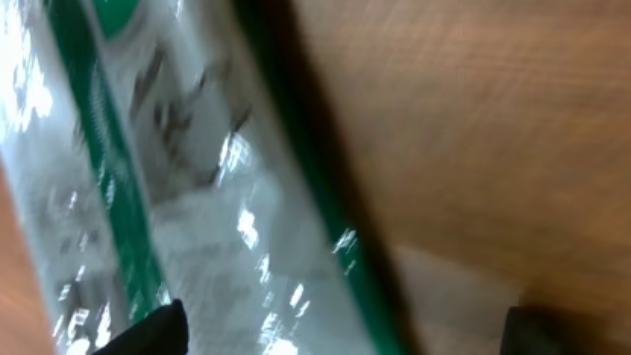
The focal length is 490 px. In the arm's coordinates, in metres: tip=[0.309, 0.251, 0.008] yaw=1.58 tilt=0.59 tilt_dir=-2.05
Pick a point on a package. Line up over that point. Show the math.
Package: at (155, 144)
Where the gripper would land: (377, 299)
Gap right in the image ~ -0.057 m
Gap up in the image ~ 0.032 m
Image right, in the arm's axes = (cos(yaw), sin(yaw)) = (cos(1.58), sin(1.58)) = (-0.009, 1.000)
Image up, in the arm's axes = (-sin(yaw), cos(yaw)) = (-1.000, -0.009)
Move = gap right * image right + gap up * image up = -0.057 * (-0.009, 1.000) + 0.032 * (-1.000, -0.009) = (-0.031, -0.057) m
New position = tip + move = (0.309, 0.251) + (-0.031, -0.057) = (0.278, 0.194) m
Length of the move = sqrt((-0.031)**2 + (-0.057)**2) = 0.065 m
Lined up before moving (within 0.02 m)? 0.065 >= 0.02, so no
